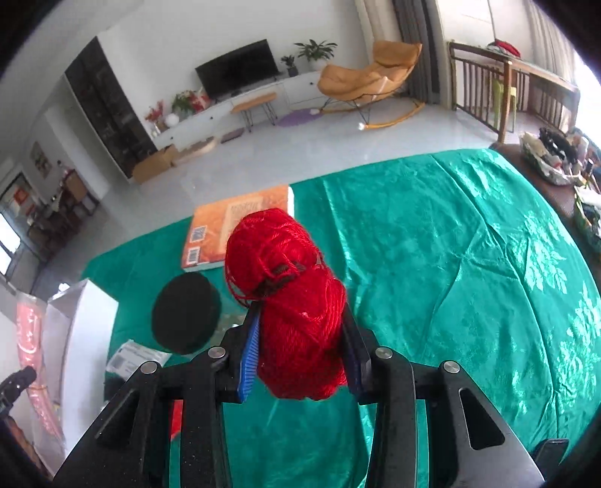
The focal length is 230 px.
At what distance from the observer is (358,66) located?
1891mm

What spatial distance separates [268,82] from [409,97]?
153.7 centimetres

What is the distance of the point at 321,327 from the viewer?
85 mm

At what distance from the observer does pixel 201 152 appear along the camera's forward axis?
221.5 cm

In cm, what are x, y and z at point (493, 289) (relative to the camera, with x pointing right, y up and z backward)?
(25.0, -5.2, -21.3)

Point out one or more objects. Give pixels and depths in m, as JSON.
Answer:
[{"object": "red yarn skein", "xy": [293, 300], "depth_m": 0.091}, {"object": "green worktop", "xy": [451, 263], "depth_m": 0.257}]

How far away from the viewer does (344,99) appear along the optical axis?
141.3cm

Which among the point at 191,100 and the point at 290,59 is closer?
the point at 290,59

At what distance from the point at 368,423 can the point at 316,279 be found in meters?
0.19

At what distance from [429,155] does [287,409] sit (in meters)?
0.51

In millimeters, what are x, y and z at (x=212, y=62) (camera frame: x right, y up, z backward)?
(-932, 2052, -1815)

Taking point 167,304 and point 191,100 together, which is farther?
point 191,100

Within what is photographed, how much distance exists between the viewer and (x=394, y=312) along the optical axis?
0.808 ft

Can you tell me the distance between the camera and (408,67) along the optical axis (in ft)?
4.08

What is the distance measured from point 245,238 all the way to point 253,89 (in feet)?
8.70

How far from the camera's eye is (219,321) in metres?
0.19

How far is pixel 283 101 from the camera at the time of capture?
2140 millimetres

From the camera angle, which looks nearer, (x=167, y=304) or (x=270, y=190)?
(x=167, y=304)
